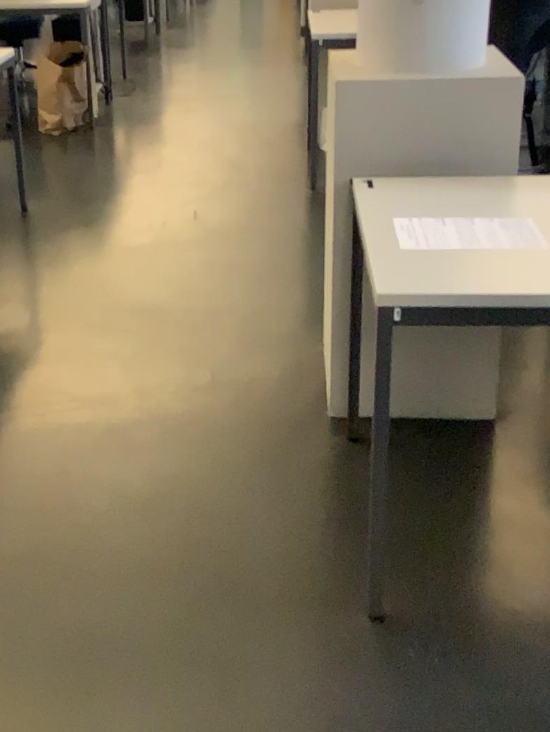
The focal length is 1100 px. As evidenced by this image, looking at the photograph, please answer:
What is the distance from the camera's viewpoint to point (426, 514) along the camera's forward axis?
2.73 m

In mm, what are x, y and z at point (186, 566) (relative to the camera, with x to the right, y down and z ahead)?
(-202, 454, 2527)

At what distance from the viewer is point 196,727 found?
2.06m

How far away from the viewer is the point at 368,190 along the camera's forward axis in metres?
2.65

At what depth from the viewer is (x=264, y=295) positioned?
4059 millimetres

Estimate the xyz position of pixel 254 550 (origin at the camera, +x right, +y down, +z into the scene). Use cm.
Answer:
(-5, 43, 259)

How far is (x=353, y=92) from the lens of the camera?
2.81 metres

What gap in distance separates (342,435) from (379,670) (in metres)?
0.90

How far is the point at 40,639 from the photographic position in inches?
90.0

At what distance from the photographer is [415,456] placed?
2985 millimetres

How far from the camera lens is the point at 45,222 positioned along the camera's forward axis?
16.1 ft

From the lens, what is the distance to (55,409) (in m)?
3.23

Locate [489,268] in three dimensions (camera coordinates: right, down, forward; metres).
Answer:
(0.42, -0.19, 2.18)
